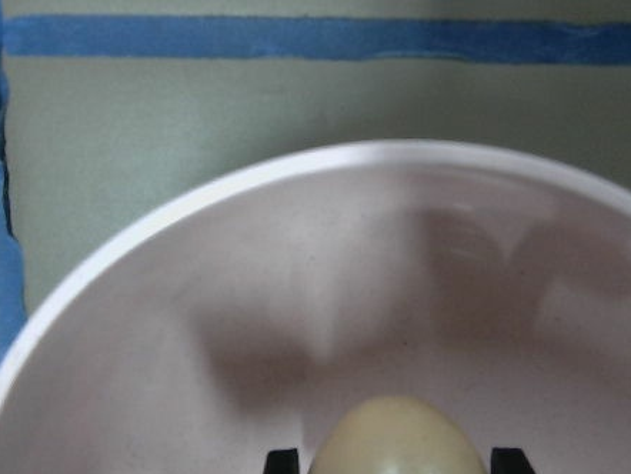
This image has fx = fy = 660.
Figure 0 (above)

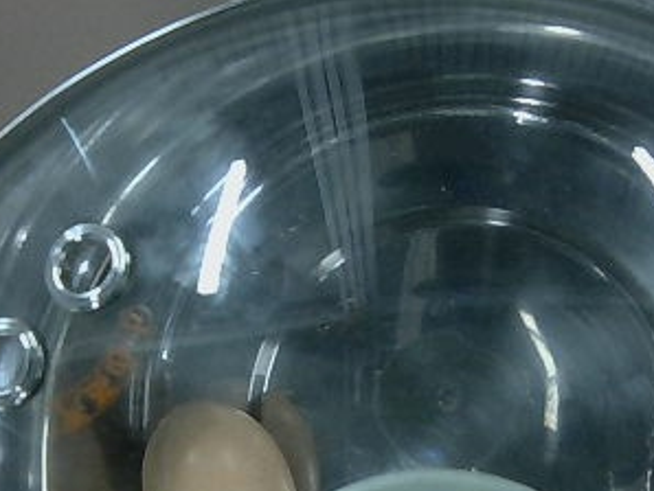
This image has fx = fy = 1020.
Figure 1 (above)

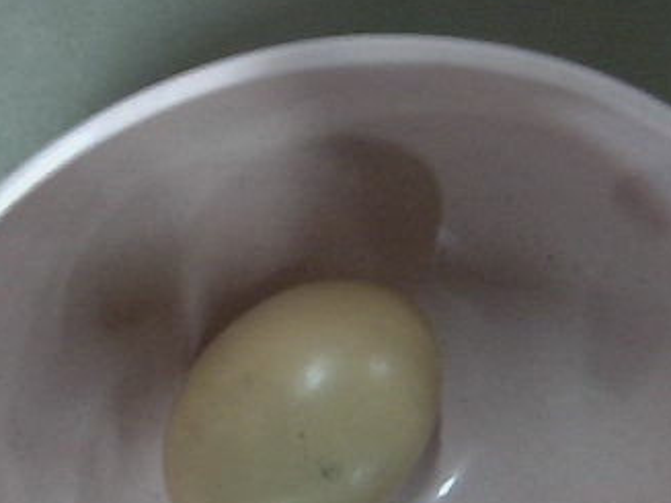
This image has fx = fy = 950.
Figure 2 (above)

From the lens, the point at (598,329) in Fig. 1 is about 25.0 centimetres away.
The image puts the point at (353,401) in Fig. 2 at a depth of 16.7 centimetres.
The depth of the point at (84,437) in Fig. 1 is 23.7 centimetres.
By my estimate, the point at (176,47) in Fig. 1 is 20.2 centimetres from the camera.
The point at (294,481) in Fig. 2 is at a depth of 16.8 centimetres.
